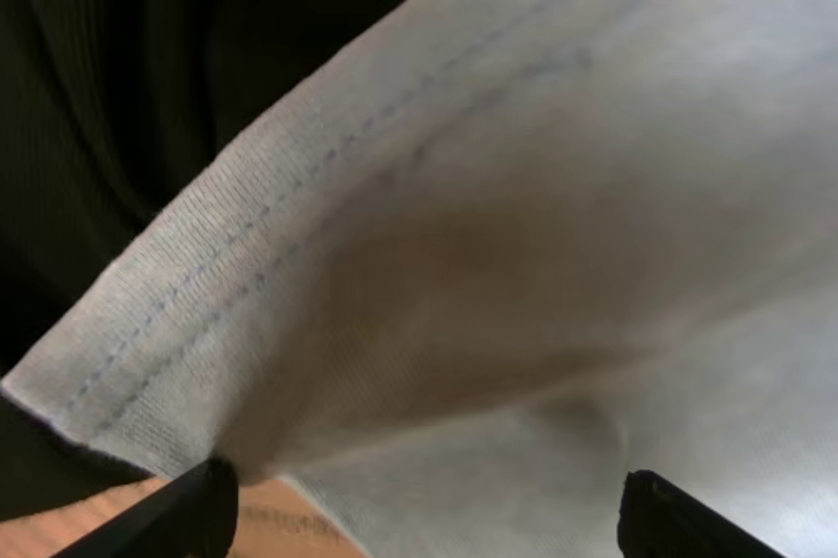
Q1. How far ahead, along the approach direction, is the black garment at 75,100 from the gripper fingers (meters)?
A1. 0.011m

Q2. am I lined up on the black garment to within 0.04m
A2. No

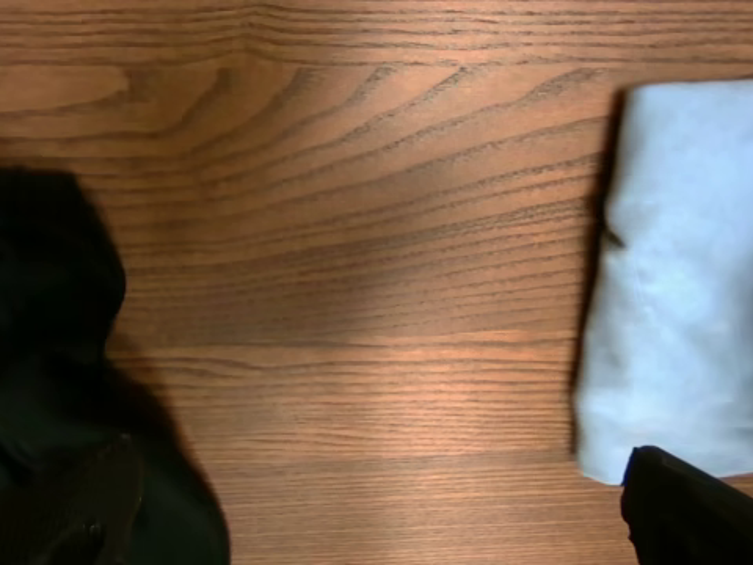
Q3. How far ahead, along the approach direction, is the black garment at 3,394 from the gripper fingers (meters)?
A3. 0.088m

